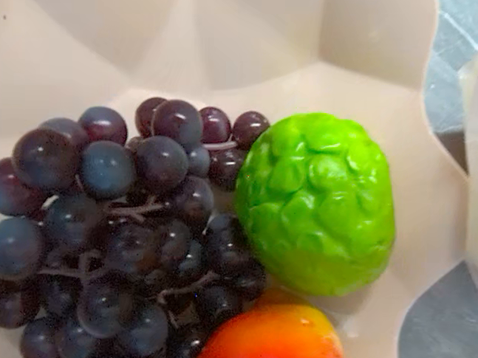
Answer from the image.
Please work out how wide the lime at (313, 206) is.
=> 61 mm
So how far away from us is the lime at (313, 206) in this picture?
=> 177 mm
